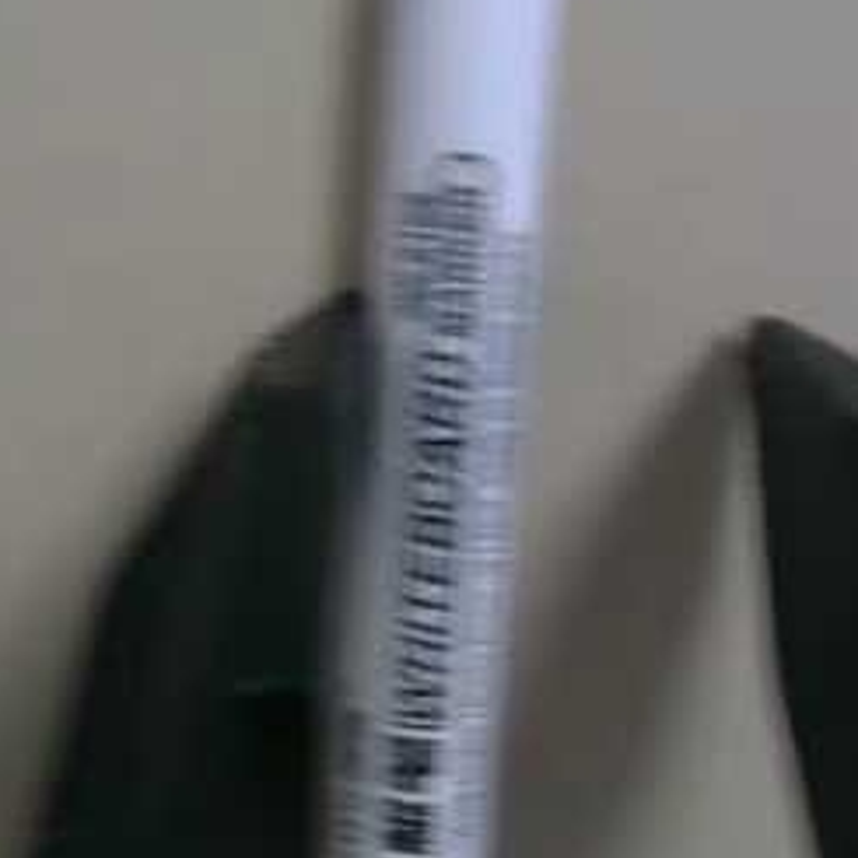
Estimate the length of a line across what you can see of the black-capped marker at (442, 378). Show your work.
Physical span ≈ 1.2 cm
Edges: (375, 373), (518, 385)
Apparent span = √((518 - 375)² + (385 - 373)²) = 144 px
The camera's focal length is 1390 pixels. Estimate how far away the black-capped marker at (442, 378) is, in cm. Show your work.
Distance from the camera = focal length × physical span / apparent span = 1390 × 1.2 / 144 = 11.6 cm
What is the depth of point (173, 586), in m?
0.084
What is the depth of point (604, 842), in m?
0.137
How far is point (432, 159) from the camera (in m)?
0.119
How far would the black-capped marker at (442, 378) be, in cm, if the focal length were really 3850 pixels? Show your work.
Distance from the camera = focal length × physical span / apparent span = 3850 × 1.2 / 144 = 32.1 cm
